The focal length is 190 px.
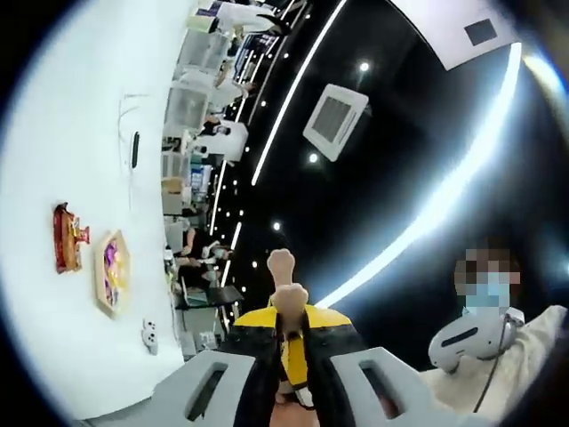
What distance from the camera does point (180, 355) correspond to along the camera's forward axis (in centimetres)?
106.9

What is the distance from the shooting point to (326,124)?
89.25 inches

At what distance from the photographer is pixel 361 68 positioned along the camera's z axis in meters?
1.872

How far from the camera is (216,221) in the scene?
5.555m

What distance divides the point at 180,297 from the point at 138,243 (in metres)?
1.652

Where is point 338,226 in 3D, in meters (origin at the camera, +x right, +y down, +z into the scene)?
(0.677, 0.112, 2.512)

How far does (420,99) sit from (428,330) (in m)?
2.484

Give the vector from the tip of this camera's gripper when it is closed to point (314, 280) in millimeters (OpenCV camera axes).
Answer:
(424, 973, 2836)

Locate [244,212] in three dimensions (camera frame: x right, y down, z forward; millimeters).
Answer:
(-1245, -169, 5175)

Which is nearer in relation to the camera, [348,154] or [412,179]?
[412,179]

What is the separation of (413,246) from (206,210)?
526.4 centimetres

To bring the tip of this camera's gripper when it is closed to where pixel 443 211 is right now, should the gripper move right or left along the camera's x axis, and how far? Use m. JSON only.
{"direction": "right", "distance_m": 1.342}

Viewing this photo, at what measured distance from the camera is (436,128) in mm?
1237

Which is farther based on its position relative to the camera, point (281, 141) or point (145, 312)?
point (281, 141)

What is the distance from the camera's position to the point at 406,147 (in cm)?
158.3

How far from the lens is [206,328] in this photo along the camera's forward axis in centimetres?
460.0

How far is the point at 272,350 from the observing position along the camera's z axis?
6.1 centimetres

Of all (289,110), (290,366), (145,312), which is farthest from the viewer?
(289,110)

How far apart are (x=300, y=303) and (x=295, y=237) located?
10.773ft

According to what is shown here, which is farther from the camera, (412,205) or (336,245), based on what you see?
(336,245)

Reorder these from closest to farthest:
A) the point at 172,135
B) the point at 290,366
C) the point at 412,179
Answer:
the point at 290,366
the point at 412,179
the point at 172,135

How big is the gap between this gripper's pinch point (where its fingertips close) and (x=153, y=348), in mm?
727

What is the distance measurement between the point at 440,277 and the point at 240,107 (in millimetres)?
6405

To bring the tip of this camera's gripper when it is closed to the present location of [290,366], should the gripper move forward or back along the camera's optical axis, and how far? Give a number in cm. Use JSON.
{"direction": "back", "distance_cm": 3.3}

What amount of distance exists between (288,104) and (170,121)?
8.939ft

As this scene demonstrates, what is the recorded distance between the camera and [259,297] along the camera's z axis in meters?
4.755

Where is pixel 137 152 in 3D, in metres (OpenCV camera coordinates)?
(-0.490, -0.212, 0.436)
